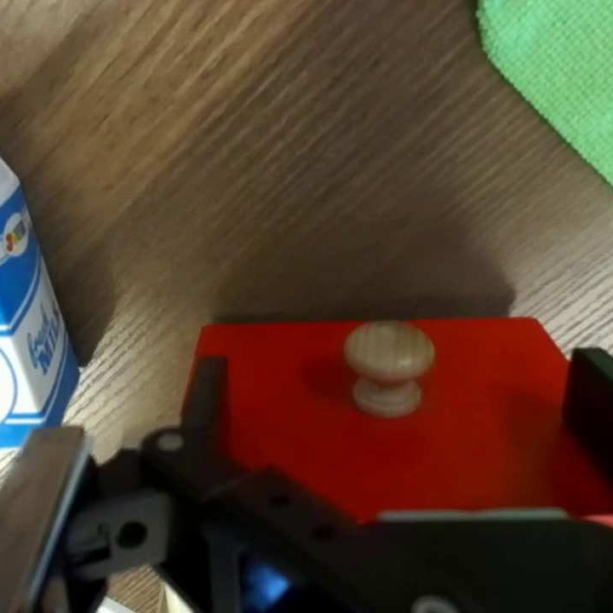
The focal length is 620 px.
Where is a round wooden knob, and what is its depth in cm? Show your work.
Pixel: (386, 346)
Edges: (389, 321), (389, 416)
Size in the image = 416 - 321 = 95 px
Actual size ≈ 2.6 cm
Depth = focal length * actual size / size in the image = 620 * 2.6 / 95 = 17.0 cm
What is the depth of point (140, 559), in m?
0.115
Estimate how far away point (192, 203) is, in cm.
20.3
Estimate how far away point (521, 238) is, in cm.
20.9
